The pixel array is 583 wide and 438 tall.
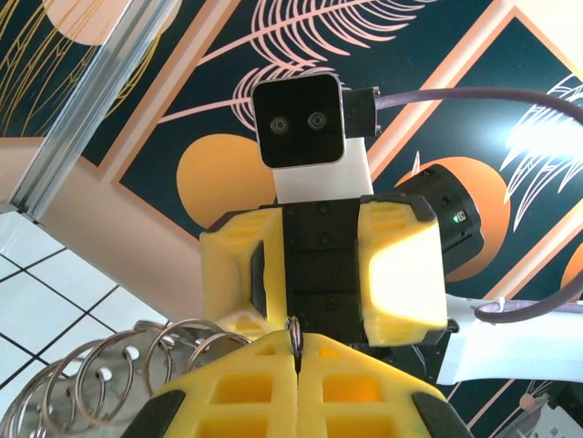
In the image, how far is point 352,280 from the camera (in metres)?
0.18

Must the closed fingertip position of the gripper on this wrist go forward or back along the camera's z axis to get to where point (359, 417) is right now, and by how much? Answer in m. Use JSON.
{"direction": "back", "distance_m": 0.035}

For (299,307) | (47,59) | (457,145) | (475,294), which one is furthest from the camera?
(475,294)

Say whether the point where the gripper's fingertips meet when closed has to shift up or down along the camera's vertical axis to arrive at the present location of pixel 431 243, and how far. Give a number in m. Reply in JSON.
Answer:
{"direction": "up", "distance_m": 0.027}

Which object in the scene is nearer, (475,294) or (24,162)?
(24,162)

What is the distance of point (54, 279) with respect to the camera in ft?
1.65

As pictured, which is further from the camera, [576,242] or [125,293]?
[576,242]

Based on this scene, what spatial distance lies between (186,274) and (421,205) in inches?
23.42

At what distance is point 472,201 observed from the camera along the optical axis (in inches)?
9.17

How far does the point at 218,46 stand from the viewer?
0.57 metres

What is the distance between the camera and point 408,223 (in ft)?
0.38

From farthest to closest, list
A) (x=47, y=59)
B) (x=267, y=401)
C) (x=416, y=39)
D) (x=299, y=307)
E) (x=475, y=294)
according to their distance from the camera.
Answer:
(x=475, y=294) → (x=416, y=39) → (x=47, y=59) → (x=299, y=307) → (x=267, y=401)

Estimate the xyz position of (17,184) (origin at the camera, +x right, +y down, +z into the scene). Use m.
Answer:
(-0.454, -0.060, 0.595)

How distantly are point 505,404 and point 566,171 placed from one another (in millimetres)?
469

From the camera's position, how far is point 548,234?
0.64m

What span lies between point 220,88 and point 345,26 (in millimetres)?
222

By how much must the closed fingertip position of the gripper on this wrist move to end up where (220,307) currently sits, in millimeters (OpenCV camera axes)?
(-23, -7, 20)

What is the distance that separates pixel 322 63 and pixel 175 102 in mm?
250

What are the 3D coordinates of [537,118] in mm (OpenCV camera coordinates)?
(412, -171, 593)

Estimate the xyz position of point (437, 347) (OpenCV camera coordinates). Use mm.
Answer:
(108, 92, 262)

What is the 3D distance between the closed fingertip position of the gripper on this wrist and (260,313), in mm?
24

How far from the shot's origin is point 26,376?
373mm

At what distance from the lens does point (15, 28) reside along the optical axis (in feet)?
1.29

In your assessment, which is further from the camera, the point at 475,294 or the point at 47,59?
the point at 475,294

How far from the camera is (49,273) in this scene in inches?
19.96

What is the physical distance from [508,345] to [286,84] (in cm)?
26.0

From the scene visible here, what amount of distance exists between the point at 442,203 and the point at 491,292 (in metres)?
0.54
